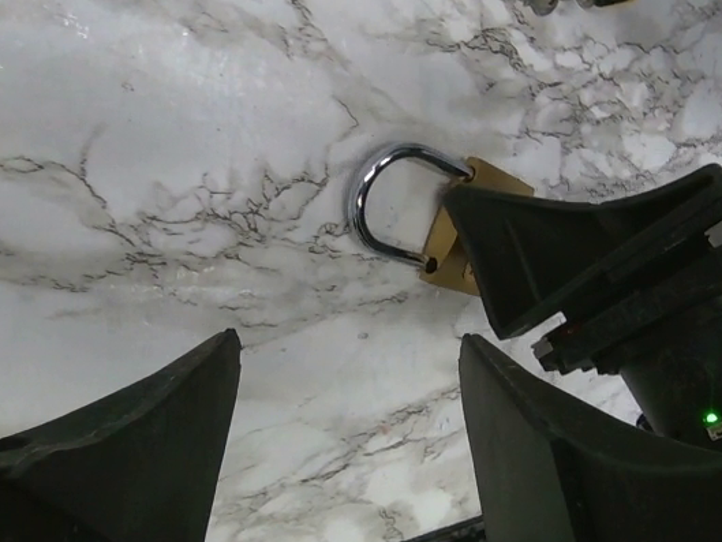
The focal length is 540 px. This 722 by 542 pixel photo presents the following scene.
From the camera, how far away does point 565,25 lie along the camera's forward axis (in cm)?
29.0

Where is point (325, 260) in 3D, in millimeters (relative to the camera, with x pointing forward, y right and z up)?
(246, -16, 5)

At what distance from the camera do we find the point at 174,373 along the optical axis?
0.11 metres

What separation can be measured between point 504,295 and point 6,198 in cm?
18.9

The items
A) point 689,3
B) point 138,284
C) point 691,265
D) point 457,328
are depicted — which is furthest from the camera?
point 689,3

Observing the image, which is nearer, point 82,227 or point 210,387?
point 210,387

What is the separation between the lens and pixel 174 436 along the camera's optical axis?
99 mm

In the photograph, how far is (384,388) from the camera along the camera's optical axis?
0.30 meters

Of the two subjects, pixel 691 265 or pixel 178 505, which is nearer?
pixel 178 505

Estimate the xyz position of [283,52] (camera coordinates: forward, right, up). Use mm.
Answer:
(205, -30, 83)

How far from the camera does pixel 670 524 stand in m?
0.05

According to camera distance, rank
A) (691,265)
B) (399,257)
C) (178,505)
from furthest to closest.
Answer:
(399,257) → (691,265) → (178,505)

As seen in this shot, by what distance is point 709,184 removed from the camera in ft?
0.56

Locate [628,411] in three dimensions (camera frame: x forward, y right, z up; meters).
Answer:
(0.503, 0.257, -0.135)

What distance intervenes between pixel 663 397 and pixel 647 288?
0.04 meters

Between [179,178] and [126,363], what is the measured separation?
75mm

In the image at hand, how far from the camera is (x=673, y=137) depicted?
1.293 ft

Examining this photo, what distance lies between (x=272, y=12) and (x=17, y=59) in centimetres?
8.6

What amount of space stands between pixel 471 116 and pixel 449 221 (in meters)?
0.06

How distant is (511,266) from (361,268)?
0.232 feet

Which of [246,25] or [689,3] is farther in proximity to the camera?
[689,3]

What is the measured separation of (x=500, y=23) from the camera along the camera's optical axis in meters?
0.26

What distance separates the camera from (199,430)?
0.11 metres
